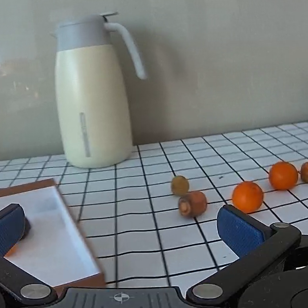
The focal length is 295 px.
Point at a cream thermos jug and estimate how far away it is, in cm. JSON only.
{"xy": [92, 97], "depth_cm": 51.2}
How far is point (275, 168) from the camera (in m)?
0.368
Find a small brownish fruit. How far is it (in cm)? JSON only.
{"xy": [179, 185], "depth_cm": 39.5}
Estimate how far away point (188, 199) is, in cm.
33.9
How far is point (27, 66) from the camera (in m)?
0.641
